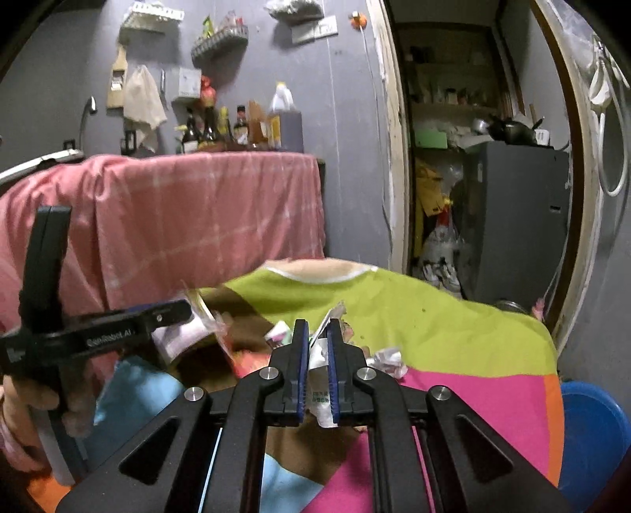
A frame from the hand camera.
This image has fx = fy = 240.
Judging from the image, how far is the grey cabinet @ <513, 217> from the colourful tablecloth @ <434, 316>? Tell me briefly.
Just about 35.3 inches.
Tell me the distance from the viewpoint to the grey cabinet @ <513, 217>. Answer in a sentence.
The grey cabinet @ <513, 217> sits about 30.4 inches away.
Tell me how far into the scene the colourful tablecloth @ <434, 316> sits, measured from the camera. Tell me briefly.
Close to 11.3 inches.
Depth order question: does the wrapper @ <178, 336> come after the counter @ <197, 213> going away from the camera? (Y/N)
N
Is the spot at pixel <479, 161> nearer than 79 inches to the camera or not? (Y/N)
Y
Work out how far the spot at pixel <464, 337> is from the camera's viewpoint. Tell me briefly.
9.1 inches or so.
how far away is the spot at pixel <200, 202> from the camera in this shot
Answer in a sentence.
It's roughly 13.7 inches from the lens.
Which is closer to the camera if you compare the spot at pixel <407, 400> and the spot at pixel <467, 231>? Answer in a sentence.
The spot at pixel <407, 400> is closer to the camera.
